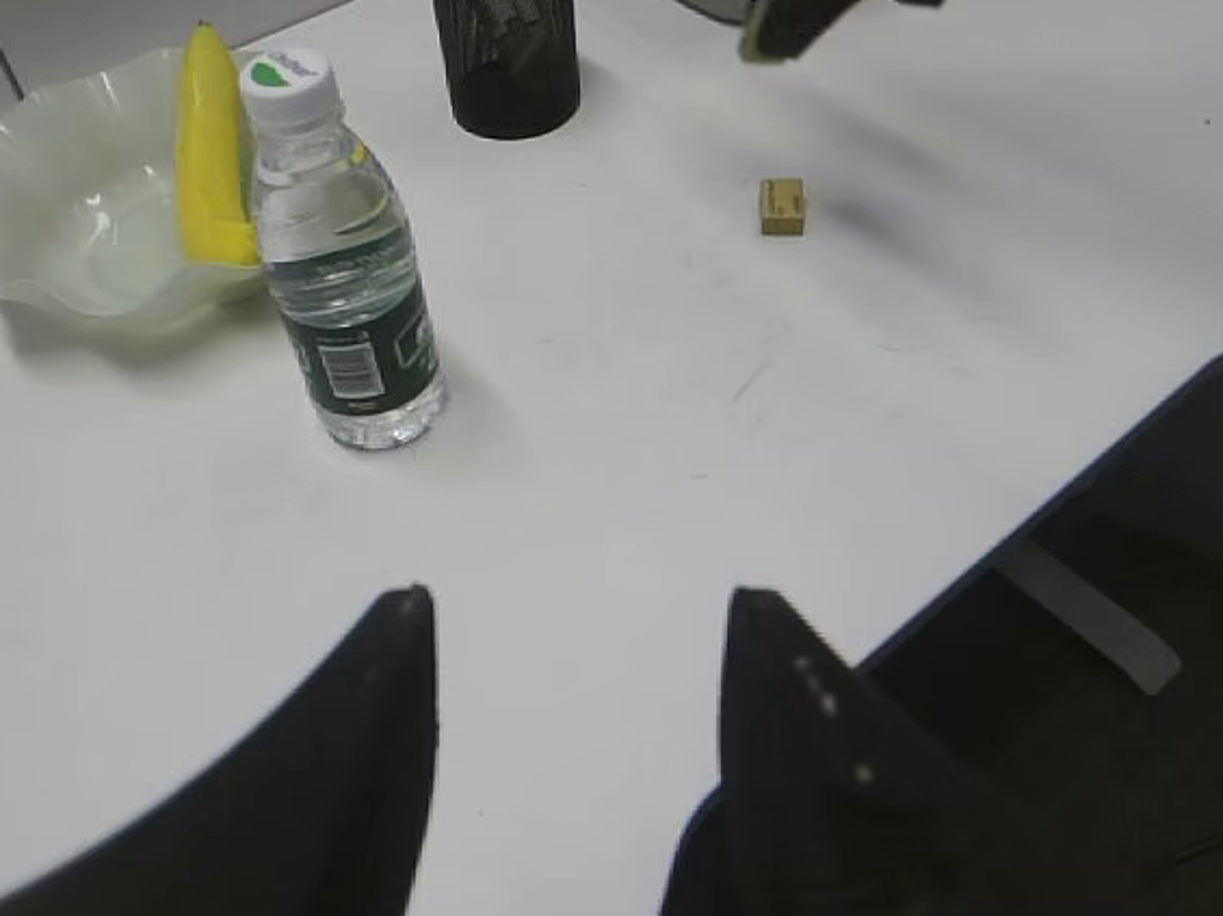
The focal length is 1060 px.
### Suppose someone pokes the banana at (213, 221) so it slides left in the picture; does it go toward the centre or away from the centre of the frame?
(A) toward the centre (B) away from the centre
(B) away from the centre

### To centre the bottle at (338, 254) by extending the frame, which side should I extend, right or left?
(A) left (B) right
(A) left

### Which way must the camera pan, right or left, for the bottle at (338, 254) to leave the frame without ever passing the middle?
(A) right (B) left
(A) right

